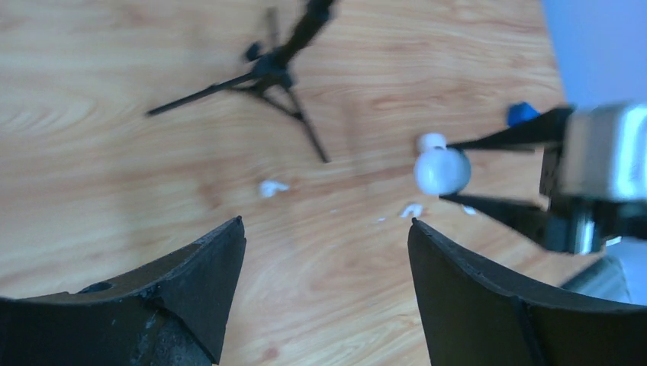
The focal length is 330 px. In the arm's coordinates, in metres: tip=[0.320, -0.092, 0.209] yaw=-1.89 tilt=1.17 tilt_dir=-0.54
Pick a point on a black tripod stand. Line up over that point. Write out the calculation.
Black tripod stand: at (268, 74)
Going straight down, the gripper lands at: (231, 242)
Gap right in the picture ≈ 0.006 m
Gap up in the picture ≈ 0.145 m
Picture right, in the arm's axes = (cos(yaw), sin(yaw)) = (cos(-1.89), sin(-1.89)) = (-0.314, -0.949)
Picture up, in the arm's axes = (-sin(yaw), cos(yaw)) = (0.949, -0.314)
Move = gap right * picture right + gap up * picture up = 0.006 * (-0.314, -0.949) + 0.145 * (0.949, -0.314) = (0.136, -0.051) m
Goal = tip + move = (0.320, -0.092) + (0.136, -0.051) = (0.456, -0.143) m
Distance to move = sqrt(0.136^2 + (-0.051)^2) = 0.145 m
Lined up before the move (within 0.02 m)? 0.145 >= 0.02, so no
